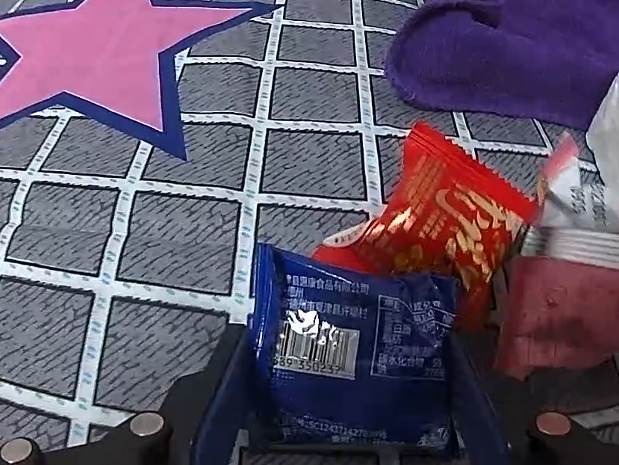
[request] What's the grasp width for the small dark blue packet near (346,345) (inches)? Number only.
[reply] 1.8
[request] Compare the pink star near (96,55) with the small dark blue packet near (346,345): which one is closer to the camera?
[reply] small dark blue packet
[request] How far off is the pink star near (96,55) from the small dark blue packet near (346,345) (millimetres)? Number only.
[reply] 180
